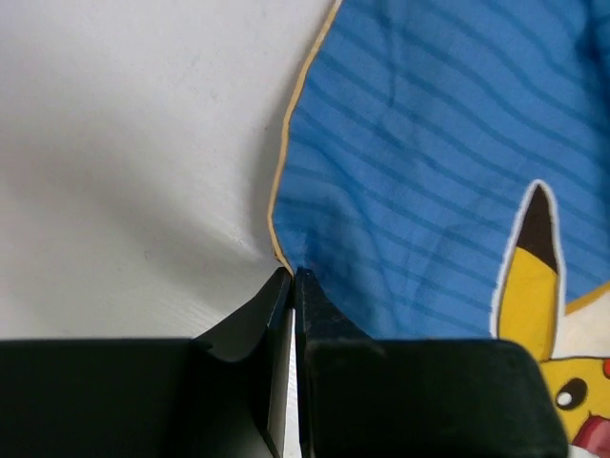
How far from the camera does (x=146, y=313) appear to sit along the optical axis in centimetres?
15.4

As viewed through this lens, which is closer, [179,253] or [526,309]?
[179,253]

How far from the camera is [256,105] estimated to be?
0.143 meters

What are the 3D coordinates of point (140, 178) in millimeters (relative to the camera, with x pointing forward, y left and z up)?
(142, 64, 21)

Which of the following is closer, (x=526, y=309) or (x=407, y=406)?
(x=407, y=406)

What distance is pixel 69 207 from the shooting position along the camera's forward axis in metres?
0.140

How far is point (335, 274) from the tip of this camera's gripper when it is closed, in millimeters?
18

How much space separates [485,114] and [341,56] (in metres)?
0.064

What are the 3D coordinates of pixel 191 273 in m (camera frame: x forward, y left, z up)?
(0.153, 0.048, -0.016)

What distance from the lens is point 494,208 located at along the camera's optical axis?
0.164 m

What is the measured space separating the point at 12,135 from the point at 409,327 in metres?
0.175

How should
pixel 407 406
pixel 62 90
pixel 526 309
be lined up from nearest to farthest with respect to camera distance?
pixel 407 406, pixel 62 90, pixel 526 309

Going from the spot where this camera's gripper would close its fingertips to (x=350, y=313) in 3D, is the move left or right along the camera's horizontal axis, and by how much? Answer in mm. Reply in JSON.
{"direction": "right", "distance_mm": 24}

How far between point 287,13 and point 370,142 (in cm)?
5.7

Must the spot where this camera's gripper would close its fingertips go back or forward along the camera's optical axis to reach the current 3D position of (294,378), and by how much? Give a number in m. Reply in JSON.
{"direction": "back", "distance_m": 0.105}

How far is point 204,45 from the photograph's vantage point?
5.32 inches

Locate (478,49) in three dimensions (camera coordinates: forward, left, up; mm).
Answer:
(145, -67, 73)

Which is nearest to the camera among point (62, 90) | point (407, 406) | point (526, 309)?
point (407, 406)

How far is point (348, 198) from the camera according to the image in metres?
0.149

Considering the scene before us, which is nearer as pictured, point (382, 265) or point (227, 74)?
point (227, 74)

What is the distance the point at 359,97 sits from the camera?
144 mm

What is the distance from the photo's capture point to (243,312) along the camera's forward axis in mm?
96

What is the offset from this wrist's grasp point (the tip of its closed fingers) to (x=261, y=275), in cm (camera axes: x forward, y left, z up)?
(0.9, 1.4, -0.1)

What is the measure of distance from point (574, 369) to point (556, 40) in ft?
0.521

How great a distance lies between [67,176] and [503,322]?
0.199 metres

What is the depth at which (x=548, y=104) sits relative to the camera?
0.515 ft

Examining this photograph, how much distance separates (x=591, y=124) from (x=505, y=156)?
1.64 inches
